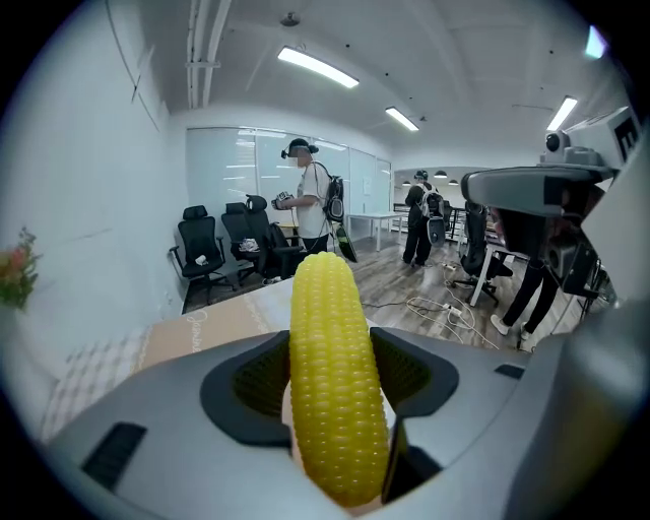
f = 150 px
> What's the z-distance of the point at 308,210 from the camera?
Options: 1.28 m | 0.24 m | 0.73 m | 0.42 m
1.28 m
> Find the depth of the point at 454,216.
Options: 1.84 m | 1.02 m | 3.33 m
3.33 m
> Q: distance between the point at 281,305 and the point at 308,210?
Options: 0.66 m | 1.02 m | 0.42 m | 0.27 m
1.02 m
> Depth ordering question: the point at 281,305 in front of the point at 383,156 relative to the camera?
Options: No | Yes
Yes
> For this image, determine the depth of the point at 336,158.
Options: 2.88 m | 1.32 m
2.88 m
